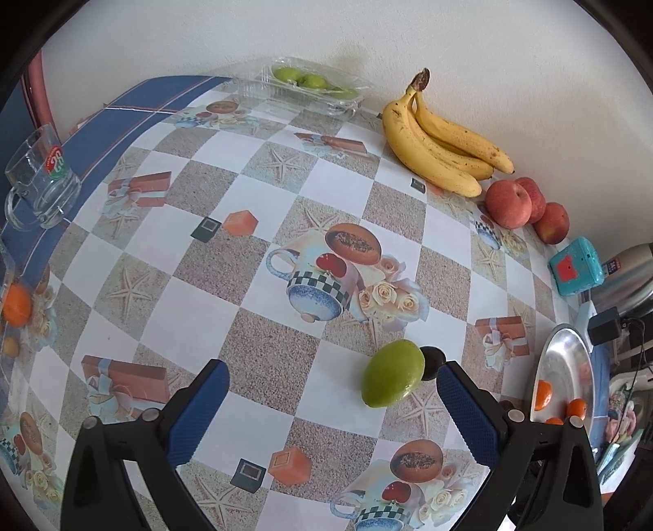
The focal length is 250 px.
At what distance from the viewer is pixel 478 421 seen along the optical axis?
6.9 cm

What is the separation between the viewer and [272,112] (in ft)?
0.938

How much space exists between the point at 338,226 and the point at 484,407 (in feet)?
0.628

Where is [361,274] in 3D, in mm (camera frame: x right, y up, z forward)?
(26, 11, 214)

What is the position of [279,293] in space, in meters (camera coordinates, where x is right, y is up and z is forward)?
(-0.040, -0.005, 0.192)

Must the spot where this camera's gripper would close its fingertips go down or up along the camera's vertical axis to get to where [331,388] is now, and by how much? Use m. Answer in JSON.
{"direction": "down", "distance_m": 0.039}

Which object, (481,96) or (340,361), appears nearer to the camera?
(340,361)

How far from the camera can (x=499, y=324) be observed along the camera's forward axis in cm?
22.9

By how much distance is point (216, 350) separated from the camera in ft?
0.538

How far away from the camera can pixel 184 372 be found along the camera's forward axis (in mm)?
152

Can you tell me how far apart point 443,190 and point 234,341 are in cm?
30.4

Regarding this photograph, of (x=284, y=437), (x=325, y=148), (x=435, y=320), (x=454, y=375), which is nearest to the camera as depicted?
(x=454, y=375)

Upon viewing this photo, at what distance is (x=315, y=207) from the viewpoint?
23.0cm

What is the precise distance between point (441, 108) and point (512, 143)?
0.141 metres

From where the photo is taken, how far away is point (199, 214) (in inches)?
7.92

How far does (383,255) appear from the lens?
0.740 ft

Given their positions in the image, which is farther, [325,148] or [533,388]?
[325,148]

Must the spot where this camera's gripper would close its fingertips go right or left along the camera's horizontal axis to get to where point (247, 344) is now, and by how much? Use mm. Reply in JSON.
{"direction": "left", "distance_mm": 60}

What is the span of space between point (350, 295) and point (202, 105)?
0.361 meters

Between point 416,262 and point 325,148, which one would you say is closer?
point 416,262

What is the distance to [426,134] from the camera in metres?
0.292

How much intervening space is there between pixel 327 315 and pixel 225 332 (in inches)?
3.11

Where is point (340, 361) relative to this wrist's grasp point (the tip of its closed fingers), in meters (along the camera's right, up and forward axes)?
(0.007, -0.021, 0.052)

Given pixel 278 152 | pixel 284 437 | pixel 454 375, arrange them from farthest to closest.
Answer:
pixel 278 152, pixel 284 437, pixel 454 375

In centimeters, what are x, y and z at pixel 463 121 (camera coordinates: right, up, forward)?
(21.9, 27.5, 30.3)

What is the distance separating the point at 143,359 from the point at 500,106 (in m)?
0.549

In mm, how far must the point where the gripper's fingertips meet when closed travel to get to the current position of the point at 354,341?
64
